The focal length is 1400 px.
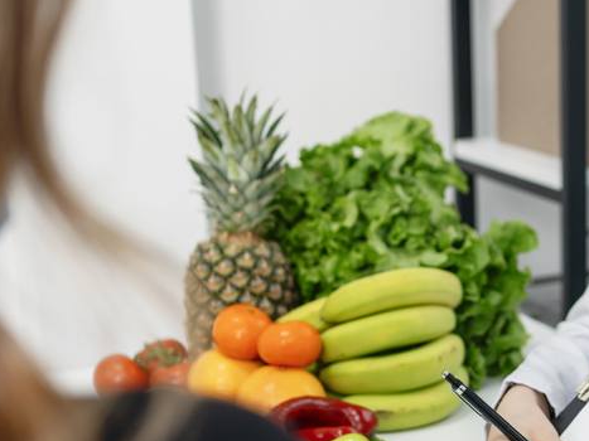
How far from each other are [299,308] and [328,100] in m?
1.16

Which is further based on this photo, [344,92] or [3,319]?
[344,92]

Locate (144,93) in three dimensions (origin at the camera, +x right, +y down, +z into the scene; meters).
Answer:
(-0.26, -0.22, 2.54)

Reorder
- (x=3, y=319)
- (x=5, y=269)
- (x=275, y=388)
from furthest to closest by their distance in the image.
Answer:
1. (x=5, y=269)
2. (x=275, y=388)
3. (x=3, y=319)

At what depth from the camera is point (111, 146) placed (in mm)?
2421

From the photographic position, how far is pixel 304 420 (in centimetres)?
150

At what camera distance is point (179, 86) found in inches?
101

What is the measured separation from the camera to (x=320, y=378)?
63.7 inches

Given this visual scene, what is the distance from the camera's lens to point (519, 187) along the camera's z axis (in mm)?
2627

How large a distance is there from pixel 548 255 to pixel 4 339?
8.42 feet

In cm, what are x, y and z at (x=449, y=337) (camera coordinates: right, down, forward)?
(18, 14, 165)

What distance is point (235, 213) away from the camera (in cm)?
175

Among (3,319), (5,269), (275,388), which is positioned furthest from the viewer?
(5,269)

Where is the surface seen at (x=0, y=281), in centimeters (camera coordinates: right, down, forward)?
(-48, 10, 237)

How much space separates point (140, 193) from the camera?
99.4 inches

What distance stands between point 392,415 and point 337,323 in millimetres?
132

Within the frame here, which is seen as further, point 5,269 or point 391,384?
point 5,269

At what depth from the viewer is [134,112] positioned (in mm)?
2529

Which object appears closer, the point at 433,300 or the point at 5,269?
the point at 433,300

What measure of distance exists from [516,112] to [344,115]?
0.35 m

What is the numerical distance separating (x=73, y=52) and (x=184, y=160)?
1905mm

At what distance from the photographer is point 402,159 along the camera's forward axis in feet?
5.82

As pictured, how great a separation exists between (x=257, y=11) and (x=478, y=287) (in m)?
1.16
